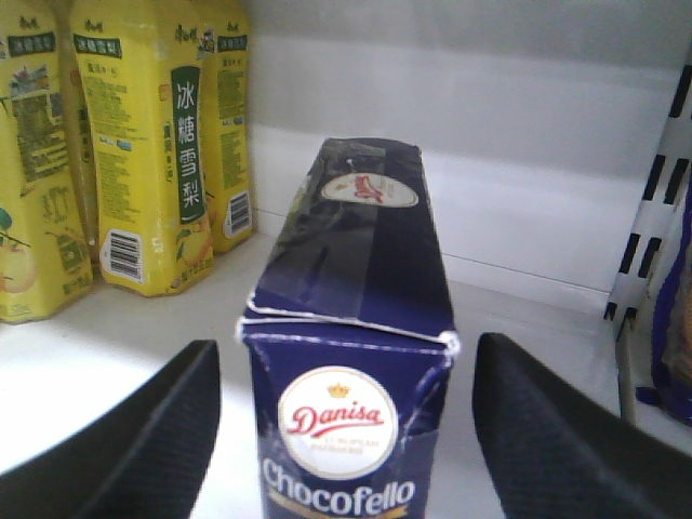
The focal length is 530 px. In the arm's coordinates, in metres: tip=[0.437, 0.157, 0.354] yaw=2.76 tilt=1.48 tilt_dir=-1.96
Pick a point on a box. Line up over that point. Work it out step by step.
Box: pixel (347, 330)
Spot straight below the gripper: (346, 376)
Gap right in the picture ≈ -0.001 m
Gap up in the picture ≈ -0.012 m (measured in the arm's xy plane; from this camera angle, the point appears above the landing spot)
Picture right, in the arm's axes = (cos(yaw), sin(yaw)) = (cos(2.76), sin(2.76)) = (-0.928, 0.372)
Picture up, in the arm's axes = (-sin(yaw), cos(yaw)) = (-0.372, -0.928)
Move = gap right · picture right + gap up · picture up = -0.001 · (-0.928, 0.372) + (-0.012) · (-0.372, -0.928) = (0.005, 0.011) m
Goal = tip + move = (0.437, 0.157) + (0.005, 0.011) = (0.442, 0.168) m
Distance to move = √(0.005² + 0.011²) = 0.012 m
Already lined up (within 0.02 m)? 0.012 < 0.02, so yes
